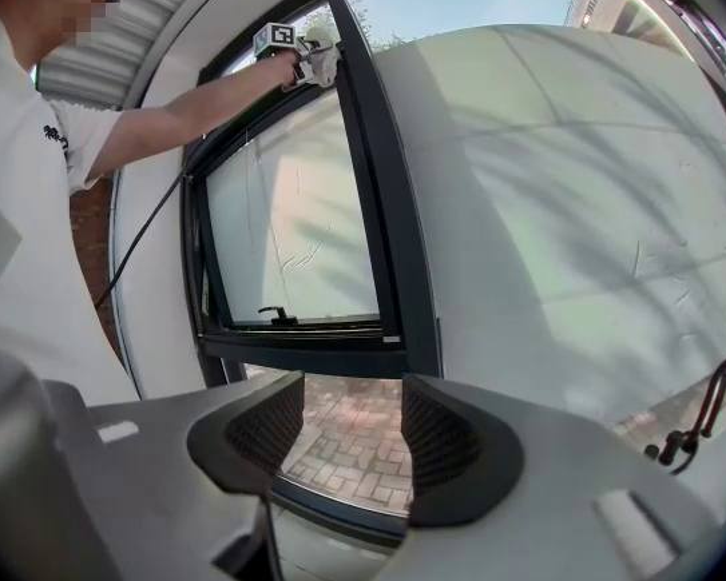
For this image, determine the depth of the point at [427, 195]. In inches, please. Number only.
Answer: 15
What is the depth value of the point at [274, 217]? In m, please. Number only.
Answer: 0.61
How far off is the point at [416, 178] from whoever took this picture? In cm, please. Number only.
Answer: 39
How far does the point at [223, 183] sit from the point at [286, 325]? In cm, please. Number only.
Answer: 68
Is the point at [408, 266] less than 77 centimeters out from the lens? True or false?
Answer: true
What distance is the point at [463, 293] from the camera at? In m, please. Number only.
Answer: 0.39
